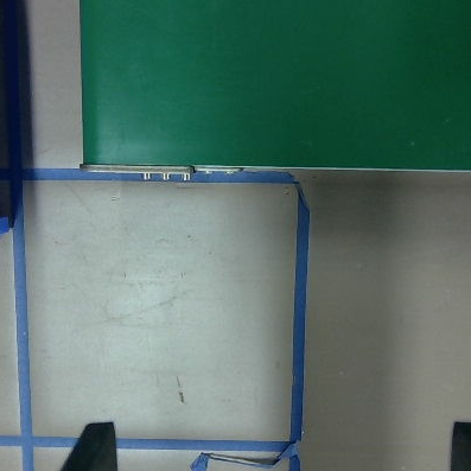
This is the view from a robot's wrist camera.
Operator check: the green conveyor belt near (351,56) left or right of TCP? right
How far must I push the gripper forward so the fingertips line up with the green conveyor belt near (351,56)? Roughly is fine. roughly 0.23 meters
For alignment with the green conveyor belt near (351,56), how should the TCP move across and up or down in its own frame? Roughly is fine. 0.06 meters right, then 0.15 meters up
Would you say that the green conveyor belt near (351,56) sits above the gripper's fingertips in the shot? yes
